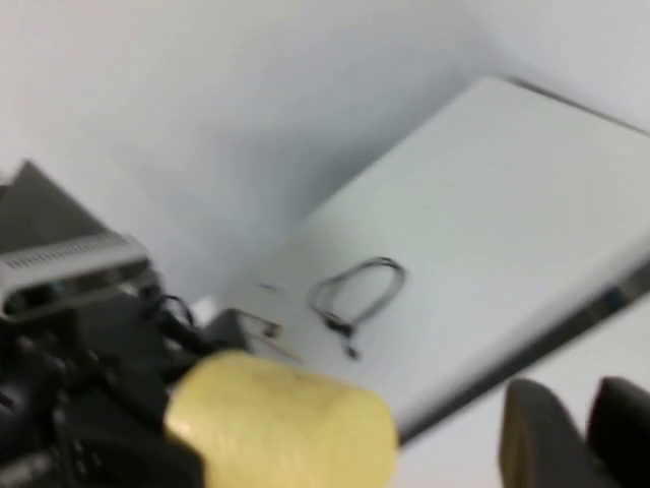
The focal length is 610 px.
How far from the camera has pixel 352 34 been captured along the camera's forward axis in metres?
1.00

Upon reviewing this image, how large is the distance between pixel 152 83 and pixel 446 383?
0.64 m

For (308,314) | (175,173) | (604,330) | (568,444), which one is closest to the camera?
(568,444)

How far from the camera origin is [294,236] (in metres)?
1.17

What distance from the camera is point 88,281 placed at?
0.33 metres

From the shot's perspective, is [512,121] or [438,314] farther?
[512,121]

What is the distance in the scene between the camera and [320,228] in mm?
1124

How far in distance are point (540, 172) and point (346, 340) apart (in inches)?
13.83

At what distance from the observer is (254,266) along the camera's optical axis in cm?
115.7

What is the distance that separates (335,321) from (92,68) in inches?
20.88

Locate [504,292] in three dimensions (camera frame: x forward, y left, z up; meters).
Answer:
(0.728, -0.213, -0.041)

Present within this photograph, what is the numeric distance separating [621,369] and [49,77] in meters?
0.86

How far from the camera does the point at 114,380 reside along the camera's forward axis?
299 mm

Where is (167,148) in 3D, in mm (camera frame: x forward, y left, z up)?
(1026, 259, 180)

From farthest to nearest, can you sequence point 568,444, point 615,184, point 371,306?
point 371,306 > point 615,184 > point 568,444

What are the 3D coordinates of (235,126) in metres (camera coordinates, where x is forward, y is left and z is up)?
(1.035, 0.148, 0.219)

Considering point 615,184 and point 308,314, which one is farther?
point 308,314

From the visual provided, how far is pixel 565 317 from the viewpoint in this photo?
69.2cm

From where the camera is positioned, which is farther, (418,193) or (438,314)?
(418,193)

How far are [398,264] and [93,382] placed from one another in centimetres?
62.1

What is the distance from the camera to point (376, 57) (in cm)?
103.0

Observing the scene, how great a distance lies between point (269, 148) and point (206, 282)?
0.29 meters

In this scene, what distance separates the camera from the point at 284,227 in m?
1.16
